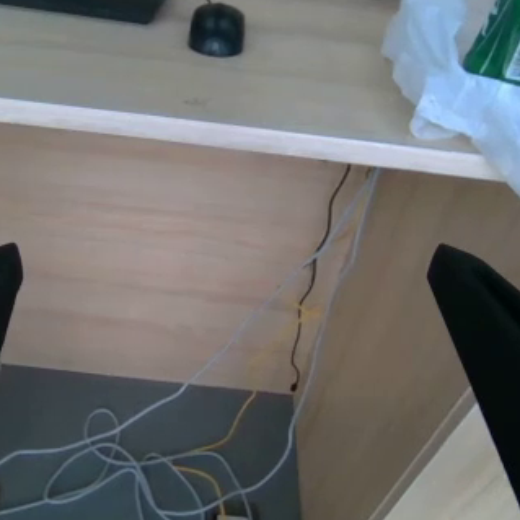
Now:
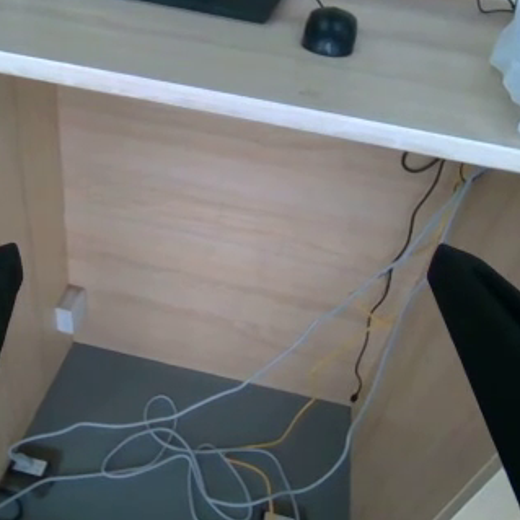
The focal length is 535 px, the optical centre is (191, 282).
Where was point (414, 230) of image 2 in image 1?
[333, 218]
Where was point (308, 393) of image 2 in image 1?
[249, 387]
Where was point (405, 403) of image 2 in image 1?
[341, 391]
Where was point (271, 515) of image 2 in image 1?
[223, 518]
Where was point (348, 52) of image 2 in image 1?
[237, 51]
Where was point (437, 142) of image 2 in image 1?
[330, 146]
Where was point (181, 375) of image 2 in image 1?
[119, 385]
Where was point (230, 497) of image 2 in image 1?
[181, 506]
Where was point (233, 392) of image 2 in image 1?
[175, 396]
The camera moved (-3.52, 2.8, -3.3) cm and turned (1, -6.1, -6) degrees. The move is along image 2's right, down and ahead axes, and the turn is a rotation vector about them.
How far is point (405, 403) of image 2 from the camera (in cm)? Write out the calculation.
In image 1: (341, 391)
Lens distortion: small
Without the rotation = (341, 391) rotated by (-1, 6.1, 6) degrees = (392, 424)
Parallax in y = 424 - 403 = 21 px
Pixels from centre = 424 - 282 = 142 px
Depth = (focal length · move down - pixels from centre · move ahead) / parallax = (535 · 2.8 - 142 · (-3.3)) / 21 = (1498 - (-468.6)) / 21 = 1966.6 / 21 = 93.6 cm
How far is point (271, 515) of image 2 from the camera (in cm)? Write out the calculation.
In image 1: (223, 518)
Lens distortion: small
Without the rotation = (223, 518) rotated by (-1, 6.1, 6) degrees = (255, 537)
Parallax in y = 537 - 515 = 22 px
Pixels from centre = 537 - 282 = 255 px
Depth = (focal length · move down - pixels from centre · move ahead) / parallax = (535 · 2.8 - 255 · (-3.3)) / 22 = (1498 - (-841.5)) / 22 = 2339.5 / 22 = 106.3 cm
